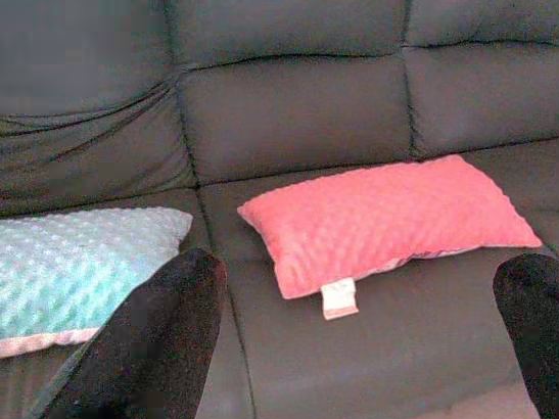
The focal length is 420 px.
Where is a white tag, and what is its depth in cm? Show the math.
Position in the image: (339, 303)
Edges: (336, 281), (341, 316)
Apparent size = sqrt((341 - 336)**2 + (316 - 281)**2) = 35 px
Physical size ~ 4.7 cm
Depth = focal length * physical size / apparent size = 420 * 4.7 / 35 = 56.4 cm
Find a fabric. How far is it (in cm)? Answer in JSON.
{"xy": [141, 351], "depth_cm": 6.2}
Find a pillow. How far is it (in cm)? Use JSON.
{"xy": [358, 223], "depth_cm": 58.9}
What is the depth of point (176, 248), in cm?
57.1
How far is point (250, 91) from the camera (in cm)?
86.7
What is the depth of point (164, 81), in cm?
82.7
